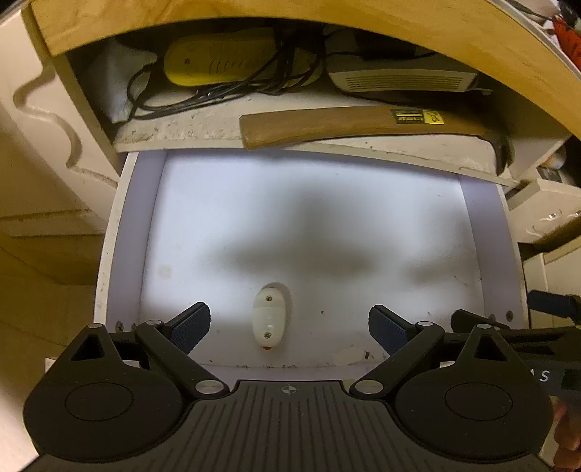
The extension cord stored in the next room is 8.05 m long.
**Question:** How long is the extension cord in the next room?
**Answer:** The extension cord is 8.05 m long.

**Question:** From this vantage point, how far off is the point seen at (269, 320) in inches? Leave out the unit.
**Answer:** 9.3

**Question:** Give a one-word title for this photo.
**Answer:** Gripper

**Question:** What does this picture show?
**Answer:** A black gripper is held over a pale surface with a small white oval object on it, next to a shelf holding a wooden-handled tool, black cables and a yellow item.

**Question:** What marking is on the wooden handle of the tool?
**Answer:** The handle has a yellow and dark label on it.

